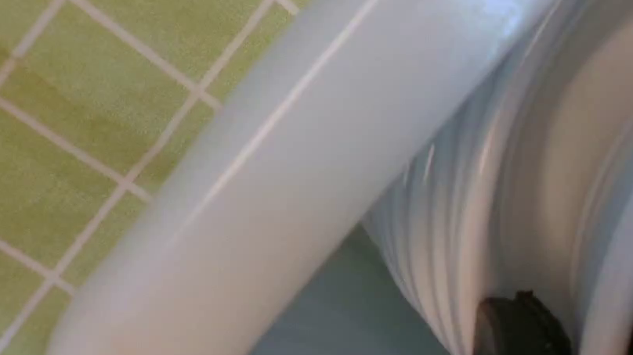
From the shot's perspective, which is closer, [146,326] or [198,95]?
[146,326]

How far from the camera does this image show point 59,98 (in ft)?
0.698

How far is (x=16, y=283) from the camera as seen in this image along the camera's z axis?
0.737 feet

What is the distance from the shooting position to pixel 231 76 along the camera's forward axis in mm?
222

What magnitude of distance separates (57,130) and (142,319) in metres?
0.150

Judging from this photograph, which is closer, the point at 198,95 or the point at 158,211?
the point at 158,211

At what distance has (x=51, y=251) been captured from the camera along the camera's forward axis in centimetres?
22.4

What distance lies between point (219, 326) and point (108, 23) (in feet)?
0.497

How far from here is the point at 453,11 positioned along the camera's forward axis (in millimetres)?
76

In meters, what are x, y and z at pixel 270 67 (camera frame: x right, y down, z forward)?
(-0.005, -0.012, 0.079)

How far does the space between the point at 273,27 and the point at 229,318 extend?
0.152 meters

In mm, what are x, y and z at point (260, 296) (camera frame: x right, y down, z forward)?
(-7, 14, 82)

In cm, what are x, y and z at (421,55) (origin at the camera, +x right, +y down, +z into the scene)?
(1.1, -1.3, 7.7)

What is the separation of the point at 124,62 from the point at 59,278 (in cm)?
7.3

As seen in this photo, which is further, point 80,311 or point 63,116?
point 63,116

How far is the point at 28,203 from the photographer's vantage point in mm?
219

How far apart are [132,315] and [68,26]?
15.0 cm

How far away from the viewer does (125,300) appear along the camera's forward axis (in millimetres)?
81

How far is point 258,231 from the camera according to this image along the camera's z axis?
0.080m

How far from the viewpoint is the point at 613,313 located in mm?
109

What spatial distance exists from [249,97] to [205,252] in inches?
0.71
